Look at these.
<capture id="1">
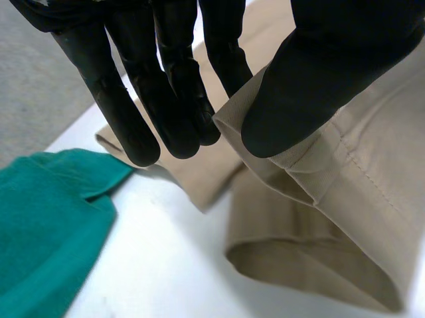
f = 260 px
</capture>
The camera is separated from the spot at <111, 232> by 319 millimeters.
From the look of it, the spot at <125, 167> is 381 millimeters from the camera.
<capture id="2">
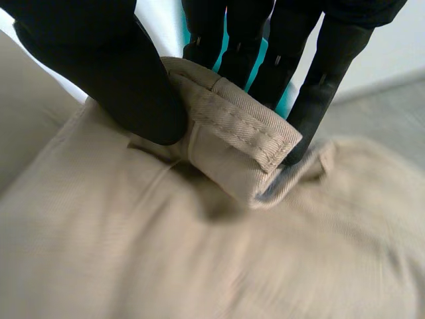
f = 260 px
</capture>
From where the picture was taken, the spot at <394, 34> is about 678 millimeters away.
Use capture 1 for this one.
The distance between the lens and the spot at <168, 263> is 270 millimeters.
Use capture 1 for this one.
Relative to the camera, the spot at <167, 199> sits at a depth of 320 millimeters.
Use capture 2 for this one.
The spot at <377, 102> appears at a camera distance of 750 millimeters.
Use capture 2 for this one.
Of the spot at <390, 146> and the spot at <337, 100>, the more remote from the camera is the spot at <337, 100>.
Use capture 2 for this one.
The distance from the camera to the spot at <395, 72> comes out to 752 millimeters.
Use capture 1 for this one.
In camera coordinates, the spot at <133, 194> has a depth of 347 millimeters.
